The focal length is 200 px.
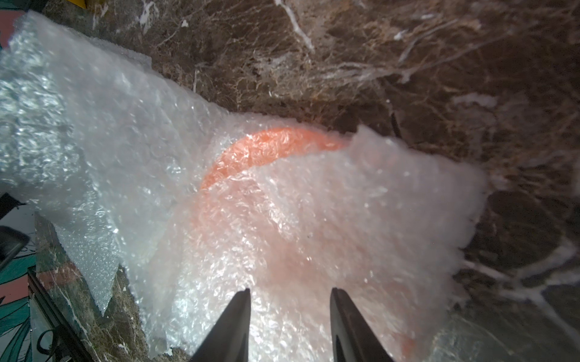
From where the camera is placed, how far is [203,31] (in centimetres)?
16.6

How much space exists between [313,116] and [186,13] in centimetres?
14.9

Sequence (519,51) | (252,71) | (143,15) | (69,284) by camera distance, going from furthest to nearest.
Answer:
1. (69,284)
2. (143,15)
3. (252,71)
4. (519,51)

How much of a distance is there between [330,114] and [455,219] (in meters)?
0.081

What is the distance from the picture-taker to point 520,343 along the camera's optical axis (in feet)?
0.291

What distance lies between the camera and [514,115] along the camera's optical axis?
0.085 meters

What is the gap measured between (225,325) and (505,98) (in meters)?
0.141

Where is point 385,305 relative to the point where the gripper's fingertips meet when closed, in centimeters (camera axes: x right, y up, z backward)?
(5.4, -1.1, -1.8)

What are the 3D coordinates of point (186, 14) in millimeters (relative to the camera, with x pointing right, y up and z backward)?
(-86, 136, -174)

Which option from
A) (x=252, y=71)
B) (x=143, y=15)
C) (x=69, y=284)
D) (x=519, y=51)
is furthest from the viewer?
(x=69, y=284)

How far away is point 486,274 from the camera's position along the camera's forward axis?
9.3 centimetres

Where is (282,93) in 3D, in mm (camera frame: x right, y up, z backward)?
(-3, 57, -136)

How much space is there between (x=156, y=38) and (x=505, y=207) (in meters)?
0.283

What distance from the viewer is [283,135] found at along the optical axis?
135 millimetres

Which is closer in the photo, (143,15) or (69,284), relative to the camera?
(143,15)

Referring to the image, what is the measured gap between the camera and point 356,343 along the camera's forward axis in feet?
0.210

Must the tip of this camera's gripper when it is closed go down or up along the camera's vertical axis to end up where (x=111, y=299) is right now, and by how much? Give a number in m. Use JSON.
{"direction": "down", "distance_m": 0.094}

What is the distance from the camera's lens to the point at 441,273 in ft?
0.330

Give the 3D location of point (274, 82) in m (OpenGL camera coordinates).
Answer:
(-0.008, 0.065, -0.138)

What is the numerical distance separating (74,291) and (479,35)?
56.1cm

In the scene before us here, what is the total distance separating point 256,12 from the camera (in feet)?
0.464

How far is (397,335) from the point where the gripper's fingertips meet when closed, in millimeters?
67

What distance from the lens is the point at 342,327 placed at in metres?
0.075

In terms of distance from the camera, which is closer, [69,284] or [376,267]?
[376,267]

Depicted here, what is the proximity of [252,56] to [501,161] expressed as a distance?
0.151 m

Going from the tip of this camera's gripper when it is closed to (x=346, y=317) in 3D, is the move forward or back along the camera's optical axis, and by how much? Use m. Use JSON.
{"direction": "back", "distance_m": 0.020}
